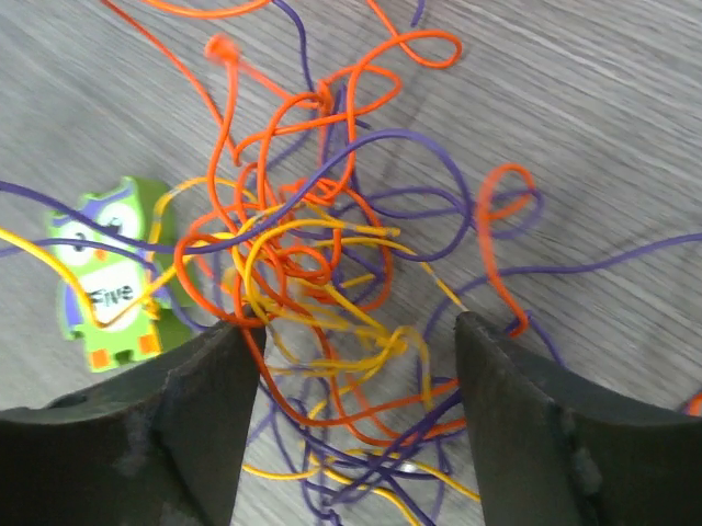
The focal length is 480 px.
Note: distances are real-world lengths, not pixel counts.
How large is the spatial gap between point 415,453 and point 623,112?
129 millimetres

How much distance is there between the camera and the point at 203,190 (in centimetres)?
19.3

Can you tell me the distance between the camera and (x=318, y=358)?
0.175 m

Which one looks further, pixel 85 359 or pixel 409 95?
pixel 85 359

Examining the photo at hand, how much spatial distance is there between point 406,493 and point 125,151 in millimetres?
179

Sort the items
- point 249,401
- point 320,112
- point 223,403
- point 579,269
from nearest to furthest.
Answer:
point 223,403 < point 249,401 < point 579,269 < point 320,112

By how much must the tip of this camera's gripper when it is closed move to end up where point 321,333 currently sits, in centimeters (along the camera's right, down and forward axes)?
(-1.3, 0.8, 2.4)

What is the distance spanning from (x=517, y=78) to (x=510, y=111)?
0.42 inches

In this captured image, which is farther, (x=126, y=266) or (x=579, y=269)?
(x=126, y=266)

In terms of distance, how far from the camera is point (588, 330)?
5.66 inches

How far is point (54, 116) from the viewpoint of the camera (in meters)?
0.222

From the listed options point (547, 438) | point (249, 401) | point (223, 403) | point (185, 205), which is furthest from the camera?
point (185, 205)

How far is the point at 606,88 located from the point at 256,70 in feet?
0.409

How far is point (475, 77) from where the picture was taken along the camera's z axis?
0.512 ft

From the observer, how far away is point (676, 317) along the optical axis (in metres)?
0.136

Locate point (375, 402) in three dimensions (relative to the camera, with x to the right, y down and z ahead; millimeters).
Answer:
(9, 50, 168)

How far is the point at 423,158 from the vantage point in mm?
162

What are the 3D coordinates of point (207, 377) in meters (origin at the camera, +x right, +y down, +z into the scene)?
(-0.028, 0.022, 0.093)

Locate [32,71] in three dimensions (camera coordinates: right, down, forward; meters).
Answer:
(-0.150, -0.090, 0.227)

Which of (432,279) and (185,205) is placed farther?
(185,205)

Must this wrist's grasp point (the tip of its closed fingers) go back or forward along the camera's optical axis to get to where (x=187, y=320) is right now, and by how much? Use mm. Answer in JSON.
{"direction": "forward", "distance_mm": 39}

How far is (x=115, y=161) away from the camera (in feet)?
0.685

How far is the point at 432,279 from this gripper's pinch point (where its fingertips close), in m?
0.030

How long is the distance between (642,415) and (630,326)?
0.282 ft

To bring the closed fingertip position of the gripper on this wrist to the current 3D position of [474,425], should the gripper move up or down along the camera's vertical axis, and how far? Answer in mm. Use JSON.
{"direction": "down", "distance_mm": 21}

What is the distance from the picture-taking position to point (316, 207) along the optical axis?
0.170 metres

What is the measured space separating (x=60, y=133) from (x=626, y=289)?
24.1 centimetres
